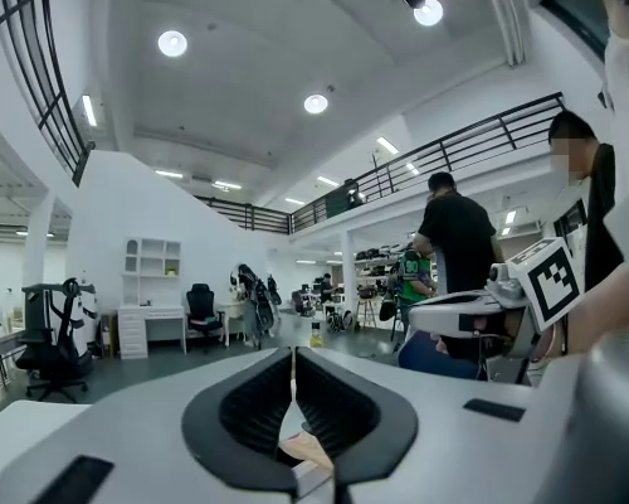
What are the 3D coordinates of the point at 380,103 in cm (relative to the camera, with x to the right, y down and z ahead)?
(168.8, -355.1, 386.0)

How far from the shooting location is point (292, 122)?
5.059m

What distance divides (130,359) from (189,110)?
241.48 inches

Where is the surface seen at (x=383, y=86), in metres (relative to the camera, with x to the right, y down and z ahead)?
(1.718, -3.851, 3.557)

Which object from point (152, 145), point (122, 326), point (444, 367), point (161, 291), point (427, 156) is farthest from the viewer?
point (152, 145)

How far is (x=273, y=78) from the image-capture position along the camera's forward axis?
3626mm

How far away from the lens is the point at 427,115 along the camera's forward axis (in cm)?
343.4

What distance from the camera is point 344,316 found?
4021mm

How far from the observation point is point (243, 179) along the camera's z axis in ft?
25.009

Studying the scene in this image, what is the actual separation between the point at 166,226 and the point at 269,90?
4227 mm

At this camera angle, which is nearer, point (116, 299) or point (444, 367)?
point (444, 367)

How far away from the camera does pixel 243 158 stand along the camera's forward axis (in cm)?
623.0

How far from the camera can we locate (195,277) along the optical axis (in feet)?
10.179

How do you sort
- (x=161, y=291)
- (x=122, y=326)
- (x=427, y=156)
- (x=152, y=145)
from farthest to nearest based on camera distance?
(x=152, y=145) → (x=427, y=156) → (x=161, y=291) → (x=122, y=326)

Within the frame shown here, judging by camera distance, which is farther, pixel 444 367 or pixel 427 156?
pixel 427 156

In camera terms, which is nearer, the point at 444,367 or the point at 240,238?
the point at 444,367

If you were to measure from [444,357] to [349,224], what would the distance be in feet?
13.049

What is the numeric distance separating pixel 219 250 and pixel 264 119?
4224mm

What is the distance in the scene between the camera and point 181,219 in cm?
305.3

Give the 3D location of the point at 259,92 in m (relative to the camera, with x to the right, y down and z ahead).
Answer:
(-1.314, -4.205, 3.966)

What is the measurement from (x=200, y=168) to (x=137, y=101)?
11.413 feet

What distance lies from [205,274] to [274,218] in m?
3.430

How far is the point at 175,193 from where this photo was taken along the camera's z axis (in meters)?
3.019
